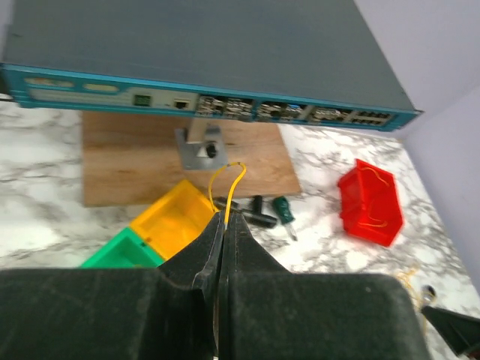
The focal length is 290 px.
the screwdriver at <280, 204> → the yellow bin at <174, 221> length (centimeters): 21.7
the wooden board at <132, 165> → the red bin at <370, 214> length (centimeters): 57.2
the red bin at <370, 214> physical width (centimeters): 13.2
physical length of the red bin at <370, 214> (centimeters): 18.5
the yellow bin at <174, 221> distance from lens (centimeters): 51.4
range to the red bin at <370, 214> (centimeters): 73.5
